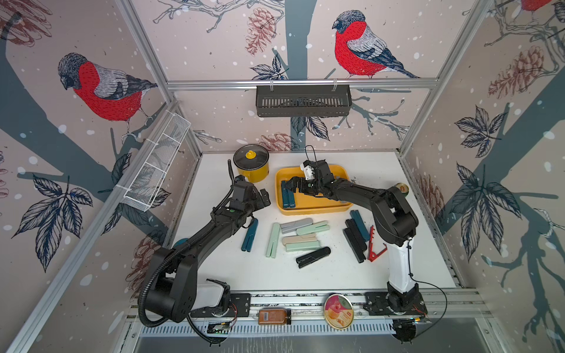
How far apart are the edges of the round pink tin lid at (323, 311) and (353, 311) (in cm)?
9.8
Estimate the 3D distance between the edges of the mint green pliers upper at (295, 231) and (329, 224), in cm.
14.8
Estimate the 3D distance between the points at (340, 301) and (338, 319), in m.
0.051
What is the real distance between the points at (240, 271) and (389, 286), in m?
0.526
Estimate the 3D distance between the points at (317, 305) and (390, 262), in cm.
31.6
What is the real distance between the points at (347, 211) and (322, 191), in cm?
27.1
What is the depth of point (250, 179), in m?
0.987
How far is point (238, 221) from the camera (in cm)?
63.6
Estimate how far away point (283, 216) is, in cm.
97.4
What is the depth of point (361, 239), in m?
0.870
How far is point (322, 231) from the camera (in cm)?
92.1
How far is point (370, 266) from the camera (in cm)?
83.4
